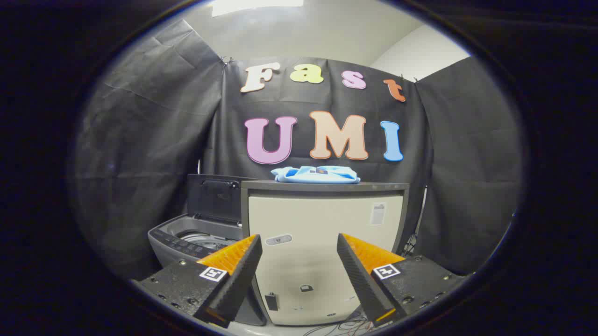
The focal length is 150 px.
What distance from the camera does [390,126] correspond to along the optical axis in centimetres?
85.2

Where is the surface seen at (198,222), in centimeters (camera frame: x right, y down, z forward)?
(-47.0, 25.2, 54.0)

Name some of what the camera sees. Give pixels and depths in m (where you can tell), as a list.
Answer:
- grey top-loading washing machine (187,240)
- folded light-blue garment (316,174): 0.326 m
- tall cream cabinet (322,242): 0.294 m

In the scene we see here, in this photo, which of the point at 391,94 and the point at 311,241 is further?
the point at 391,94

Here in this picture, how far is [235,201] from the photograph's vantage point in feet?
1.895

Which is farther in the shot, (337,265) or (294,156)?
(294,156)

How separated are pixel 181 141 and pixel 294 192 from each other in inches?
26.74

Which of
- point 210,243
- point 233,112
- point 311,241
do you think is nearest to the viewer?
point 311,241

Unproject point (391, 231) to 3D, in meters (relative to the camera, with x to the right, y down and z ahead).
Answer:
(0.218, 0.162, 0.309)

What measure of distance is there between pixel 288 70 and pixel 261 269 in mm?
1198

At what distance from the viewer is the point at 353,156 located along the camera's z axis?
81.5 cm

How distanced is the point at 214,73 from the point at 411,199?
64.21 inches

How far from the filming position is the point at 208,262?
7.3 cm

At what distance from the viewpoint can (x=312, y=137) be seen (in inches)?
31.64

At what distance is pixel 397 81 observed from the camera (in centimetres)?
90.9

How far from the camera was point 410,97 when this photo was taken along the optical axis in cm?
90.7

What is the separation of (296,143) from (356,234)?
0.623m

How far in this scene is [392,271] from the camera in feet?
0.197
